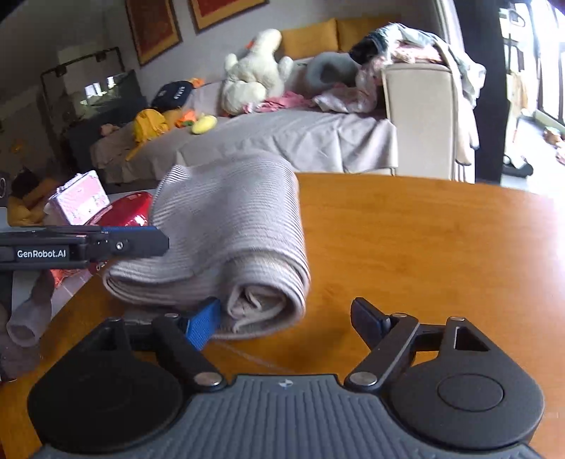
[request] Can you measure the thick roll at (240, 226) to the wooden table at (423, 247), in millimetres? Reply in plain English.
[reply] A straight line from the thick roll at (240, 226) to the wooden table at (423, 247) would be 146 mm long.
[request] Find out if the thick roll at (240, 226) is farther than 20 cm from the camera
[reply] no
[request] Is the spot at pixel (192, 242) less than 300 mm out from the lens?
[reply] yes
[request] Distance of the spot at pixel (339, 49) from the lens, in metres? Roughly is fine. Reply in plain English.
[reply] In this image, the depth of the spot at pixel (339, 49) is roughly 1.23 m.
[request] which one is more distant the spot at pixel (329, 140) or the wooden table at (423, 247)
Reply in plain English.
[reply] Between the spot at pixel (329, 140) and the wooden table at (423, 247), the object deeper in the scene is the spot at pixel (329, 140).
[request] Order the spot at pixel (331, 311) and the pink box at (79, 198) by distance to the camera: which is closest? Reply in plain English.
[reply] Out of the spot at pixel (331, 311) and the pink box at (79, 198), closest to the camera is the spot at pixel (331, 311).
